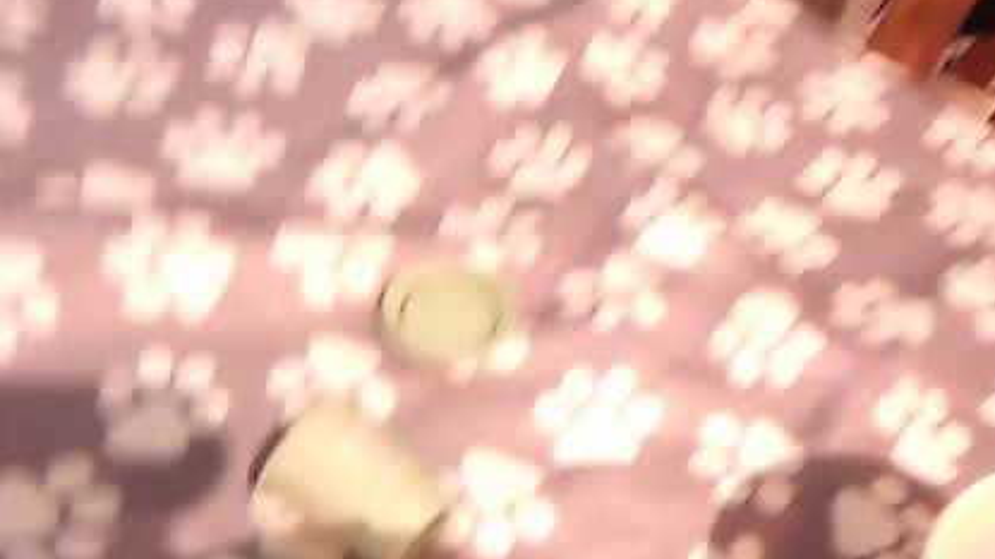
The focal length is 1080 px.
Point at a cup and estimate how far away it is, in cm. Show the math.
Position in the image: (341, 490)
Edges: (277, 445), (411, 558)
Apparent size = √((411 - 277)² + (558 - 445)²) = 175 px
Actual size ≈ 4.0 cm
Distance from the camera = focal length · actual size / apparent size = 1080 · 4.0 / 175 = 24.7 cm
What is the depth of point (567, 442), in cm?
29.5
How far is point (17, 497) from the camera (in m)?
0.26
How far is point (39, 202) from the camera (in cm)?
30.3
